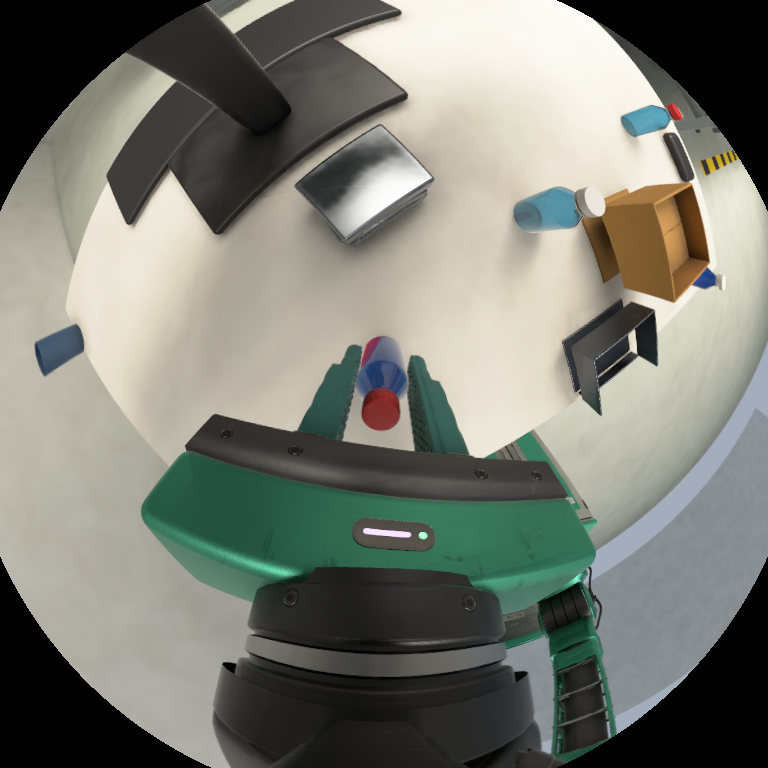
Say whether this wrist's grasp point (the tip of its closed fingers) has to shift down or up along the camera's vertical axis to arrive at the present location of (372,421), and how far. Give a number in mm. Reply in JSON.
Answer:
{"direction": "down", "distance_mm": 40}

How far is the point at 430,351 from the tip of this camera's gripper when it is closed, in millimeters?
87

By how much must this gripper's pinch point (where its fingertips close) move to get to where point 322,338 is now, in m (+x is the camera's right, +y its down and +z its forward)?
(-0.068, -0.033, 0.063)

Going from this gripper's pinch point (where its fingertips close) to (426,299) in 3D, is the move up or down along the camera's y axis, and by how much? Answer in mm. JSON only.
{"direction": "up", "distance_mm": 71}

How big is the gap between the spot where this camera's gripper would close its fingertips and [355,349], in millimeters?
30

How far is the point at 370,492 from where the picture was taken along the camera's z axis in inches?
2.47

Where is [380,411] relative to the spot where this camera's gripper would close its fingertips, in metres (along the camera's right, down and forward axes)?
(-0.002, 0.033, -0.056)

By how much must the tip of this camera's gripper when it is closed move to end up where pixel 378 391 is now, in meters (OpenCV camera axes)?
(-0.004, 0.021, -0.052)

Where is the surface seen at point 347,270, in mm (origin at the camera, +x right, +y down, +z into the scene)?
(-37, -115, 237)

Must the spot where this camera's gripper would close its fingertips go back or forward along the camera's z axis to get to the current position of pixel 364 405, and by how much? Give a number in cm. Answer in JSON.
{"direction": "back", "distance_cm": 5.7}

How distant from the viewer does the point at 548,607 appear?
30.7 centimetres

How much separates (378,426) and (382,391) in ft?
0.072

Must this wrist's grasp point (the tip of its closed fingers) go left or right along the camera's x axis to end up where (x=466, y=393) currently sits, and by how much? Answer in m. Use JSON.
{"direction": "right", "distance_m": 0.100}

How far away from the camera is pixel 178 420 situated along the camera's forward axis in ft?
1.084

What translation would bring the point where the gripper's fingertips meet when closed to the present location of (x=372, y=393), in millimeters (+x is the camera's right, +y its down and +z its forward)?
(-7, 23, -52)

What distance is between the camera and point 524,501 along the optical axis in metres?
0.064

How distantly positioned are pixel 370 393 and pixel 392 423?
0.077ft

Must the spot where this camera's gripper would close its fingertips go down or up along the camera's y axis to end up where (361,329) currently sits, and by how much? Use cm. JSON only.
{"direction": "up", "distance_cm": 4.1}

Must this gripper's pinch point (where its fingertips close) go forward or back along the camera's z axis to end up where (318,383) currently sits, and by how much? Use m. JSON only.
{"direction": "forward", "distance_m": 0.087}

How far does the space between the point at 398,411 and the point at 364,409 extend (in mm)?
20
